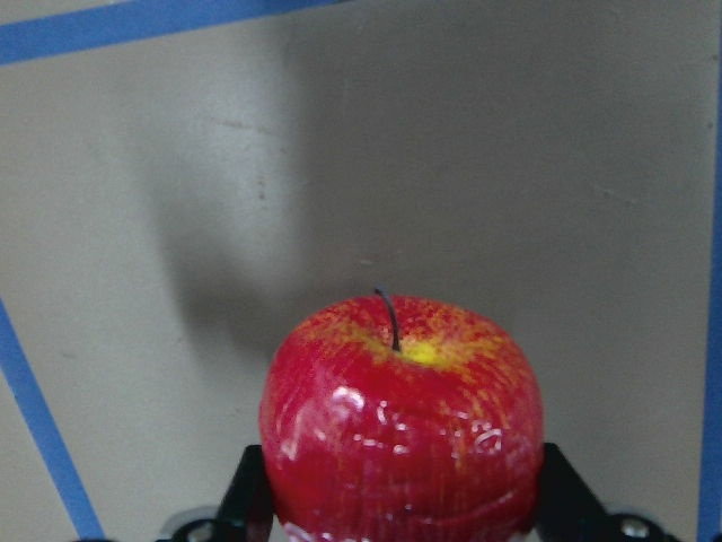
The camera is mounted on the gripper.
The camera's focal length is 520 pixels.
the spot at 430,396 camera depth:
12cm
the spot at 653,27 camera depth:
15cm
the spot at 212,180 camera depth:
16cm
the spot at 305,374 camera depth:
13cm
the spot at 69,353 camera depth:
17cm
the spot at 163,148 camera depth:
15cm
